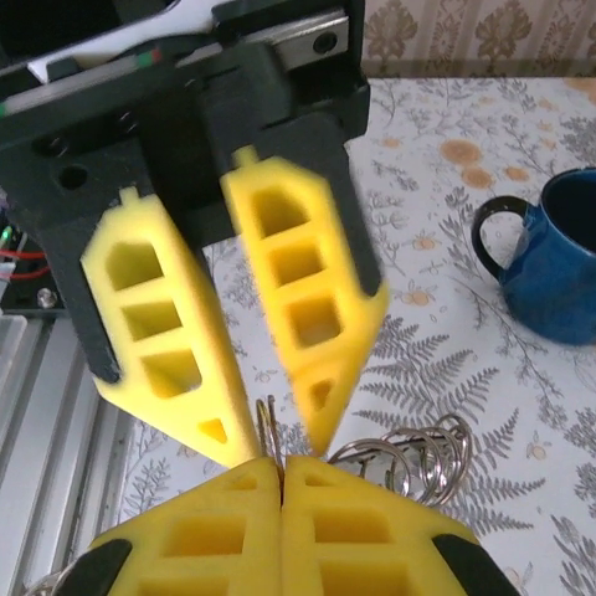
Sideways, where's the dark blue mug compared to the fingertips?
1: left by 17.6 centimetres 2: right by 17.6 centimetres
2
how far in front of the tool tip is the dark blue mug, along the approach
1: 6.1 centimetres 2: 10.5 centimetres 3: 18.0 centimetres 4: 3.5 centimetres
3
